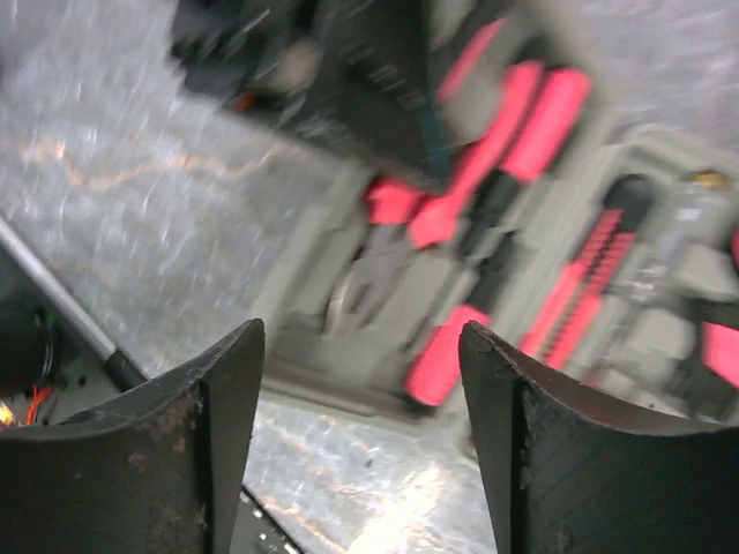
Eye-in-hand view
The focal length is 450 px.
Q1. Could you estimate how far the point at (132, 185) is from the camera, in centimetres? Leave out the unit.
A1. 30.7

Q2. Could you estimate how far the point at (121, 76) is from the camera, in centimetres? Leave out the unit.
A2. 31.3

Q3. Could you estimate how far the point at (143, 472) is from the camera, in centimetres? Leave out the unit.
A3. 6.8

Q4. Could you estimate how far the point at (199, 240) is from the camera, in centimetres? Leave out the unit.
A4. 29.7

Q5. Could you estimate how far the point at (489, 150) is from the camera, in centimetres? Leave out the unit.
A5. 18.7

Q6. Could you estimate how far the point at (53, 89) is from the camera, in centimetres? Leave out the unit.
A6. 32.2

